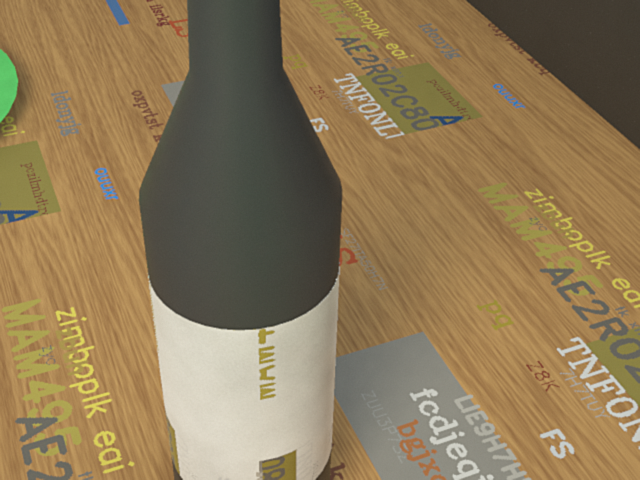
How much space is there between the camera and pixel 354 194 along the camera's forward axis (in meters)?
0.667

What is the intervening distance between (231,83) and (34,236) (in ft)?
1.161

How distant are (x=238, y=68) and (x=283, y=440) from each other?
167 mm

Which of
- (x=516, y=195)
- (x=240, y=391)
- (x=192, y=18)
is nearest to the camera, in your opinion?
(x=192, y=18)

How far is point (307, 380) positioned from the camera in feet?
1.267

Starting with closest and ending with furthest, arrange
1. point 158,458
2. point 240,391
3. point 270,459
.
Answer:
point 240,391 < point 270,459 < point 158,458

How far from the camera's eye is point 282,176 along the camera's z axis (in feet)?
1.075

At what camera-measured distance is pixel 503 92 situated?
2.544ft

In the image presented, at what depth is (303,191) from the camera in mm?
334

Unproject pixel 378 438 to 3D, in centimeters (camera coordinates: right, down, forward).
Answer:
(3.1, 10.4, 50.5)

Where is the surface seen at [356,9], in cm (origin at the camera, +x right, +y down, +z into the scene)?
(3.4, -21.2, 88.3)

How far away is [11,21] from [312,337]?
59.7 centimetres

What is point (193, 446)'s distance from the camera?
16.08 inches

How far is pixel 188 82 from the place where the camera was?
324 mm

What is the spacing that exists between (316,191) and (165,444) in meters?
0.217

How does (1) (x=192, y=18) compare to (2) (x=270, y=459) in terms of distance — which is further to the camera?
(2) (x=270, y=459)

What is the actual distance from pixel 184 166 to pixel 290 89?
0.147 ft

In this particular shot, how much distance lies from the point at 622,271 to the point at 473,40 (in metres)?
0.308

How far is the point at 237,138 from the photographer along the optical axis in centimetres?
31.9

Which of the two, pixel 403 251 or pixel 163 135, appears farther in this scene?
pixel 403 251

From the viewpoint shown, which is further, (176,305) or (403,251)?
(403,251)

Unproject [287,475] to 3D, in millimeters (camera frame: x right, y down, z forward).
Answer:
(-14, 102, 417)

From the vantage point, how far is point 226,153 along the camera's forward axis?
0.320m
